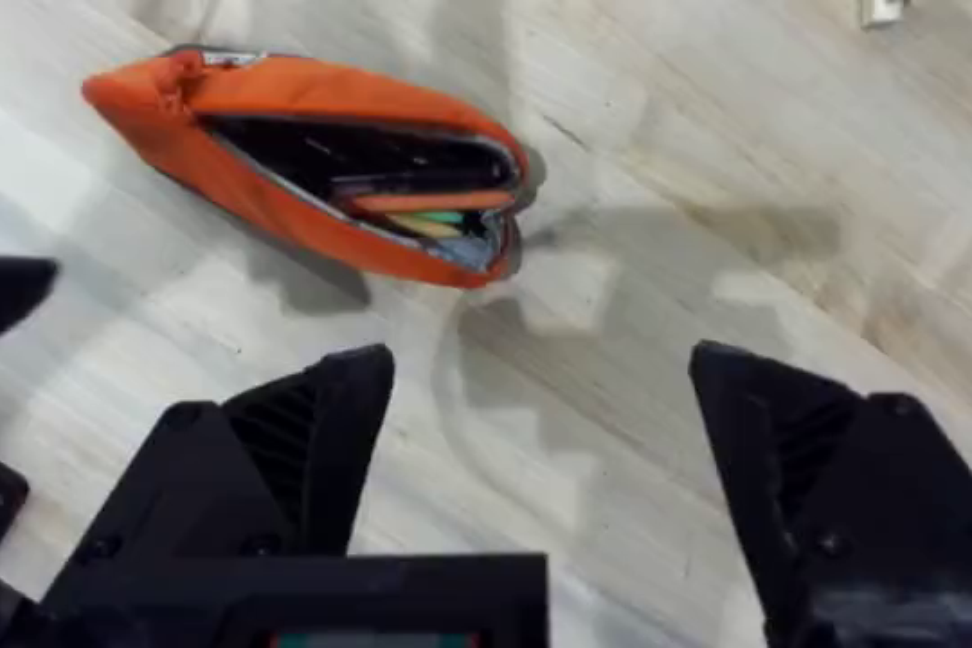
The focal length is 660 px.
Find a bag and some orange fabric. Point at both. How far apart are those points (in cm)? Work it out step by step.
Bag: pixel (362, 164), depth ~ 34.6 cm
Orange fabric: pixel (152, 98), depth ~ 30.0 cm
Gap in the image plane ~ 8.6 cm
Depth gap = 34.6 - 30.0 = 4.6 cm
Distance = sqrt(gap in the image plane**2 + depth gap**2) = sqrt(8.6**2 + 4.6**2) = 9.8 cm
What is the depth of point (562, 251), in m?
0.398
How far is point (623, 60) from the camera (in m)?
0.383
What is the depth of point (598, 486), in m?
0.415
